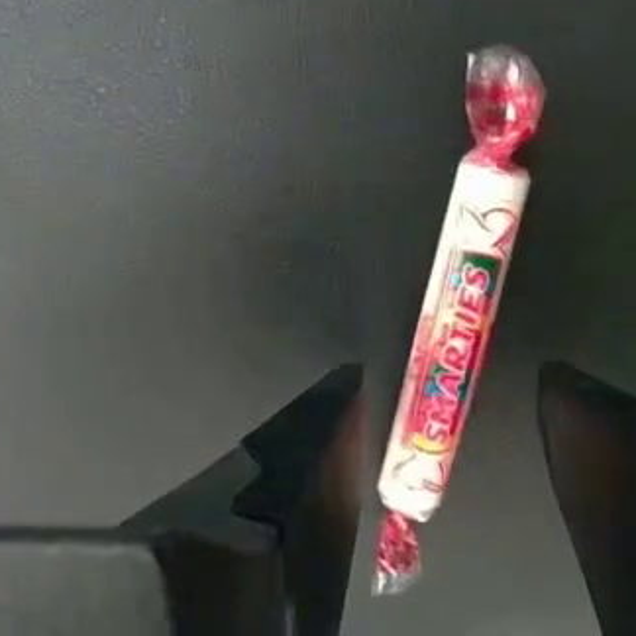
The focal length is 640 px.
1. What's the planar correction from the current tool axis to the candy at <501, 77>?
0.009m right / 0.052m up
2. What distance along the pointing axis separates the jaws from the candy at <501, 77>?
0.018m
